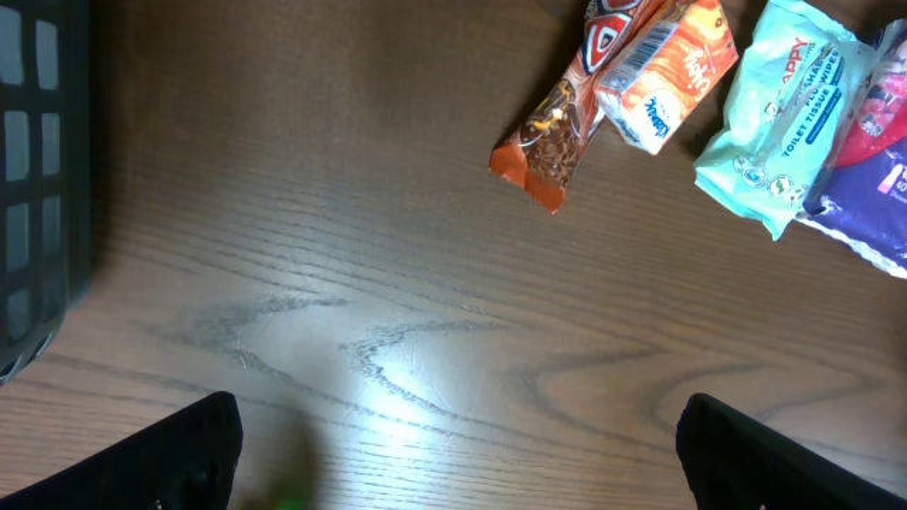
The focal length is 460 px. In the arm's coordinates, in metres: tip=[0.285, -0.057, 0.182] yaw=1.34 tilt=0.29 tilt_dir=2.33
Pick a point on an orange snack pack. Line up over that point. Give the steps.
Orange snack pack: pixel (678, 57)
Going straight down, the gripper lands at: (404, 242)
Gap right in the picture ≈ 0.139 m
Gap up in the picture ≈ 0.104 m
Picture right, in the arm's axes = (cos(yaw), sin(yaw)) = (cos(1.34), sin(1.34)) = (0.229, 0.973)
Picture up, in the arm's axes = (-sin(yaw), cos(yaw)) = (-0.973, 0.229)
Move = gap right × picture right + gap up × picture up = 0.139 × (0.229, 0.973) + 0.104 × (-0.973, 0.229) = (-0.069, 0.159) m
New position = tip + move = (0.285, -0.057) + (-0.069, 0.159) = (0.216, 0.102) m
Distance to move = √((-0.069)² + 0.159²) = 0.173 m
Lined up to begin with (within 0.02 m)? 0.173 ≥ 0.02, so no
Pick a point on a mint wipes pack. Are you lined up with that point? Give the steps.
Mint wipes pack: pixel (808, 63)
Going straight down, the gripper lands at: (404, 242)
Gap right in the picture ≈ 0.218 m
Gap up in the picture ≈ 0.105 m
Picture right, in the arm's axes = (cos(yaw), sin(yaw)) = (cos(1.34), sin(1.34)) = (0.229, 0.973)
Picture up, in the arm's axes = (-sin(yaw), cos(yaw)) = (-0.973, 0.229)
Move = gap right × picture right + gap up × picture up = 0.218 × (0.229, 0.973) + 0.105 × (-0.973, 0.229) = (-0.052, 0.236) m
New position = tip + move = (0.285, -0.057) + (-0.052, 0.236) = (0.233, 0.179) m
Distance to move = √((-0.052)² + 0.236²) = 0.242 m
Lined up (within 0.02 m)? 0.242 ≥ 0.02, so no
